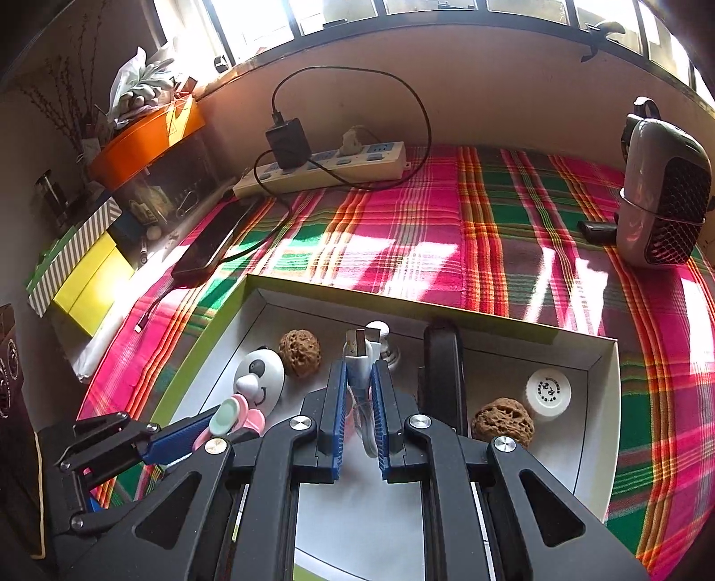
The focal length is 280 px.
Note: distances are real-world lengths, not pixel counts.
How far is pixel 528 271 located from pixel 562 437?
12.1cm

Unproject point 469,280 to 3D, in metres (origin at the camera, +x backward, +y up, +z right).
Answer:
(-0.184, 0.014, 0.081)

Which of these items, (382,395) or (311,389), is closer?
(382,395)

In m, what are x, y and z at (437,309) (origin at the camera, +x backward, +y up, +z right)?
(-0.135, -0.005, 0.041)

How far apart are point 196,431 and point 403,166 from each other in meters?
0.330

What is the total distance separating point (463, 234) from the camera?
8.49 inches

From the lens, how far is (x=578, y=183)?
23.5cm

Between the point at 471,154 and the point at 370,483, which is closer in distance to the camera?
the point at 370,483

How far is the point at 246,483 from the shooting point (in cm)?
6.3

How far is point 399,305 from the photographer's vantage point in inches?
5.70

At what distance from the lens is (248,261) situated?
0.267 m

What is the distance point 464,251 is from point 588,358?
0.125m

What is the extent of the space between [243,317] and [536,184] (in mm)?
330

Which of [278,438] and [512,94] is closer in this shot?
[278,438]

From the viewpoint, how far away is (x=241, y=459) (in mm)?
66

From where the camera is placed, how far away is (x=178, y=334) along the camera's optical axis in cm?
22.5

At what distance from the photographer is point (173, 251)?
345mm

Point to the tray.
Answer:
[601,402]
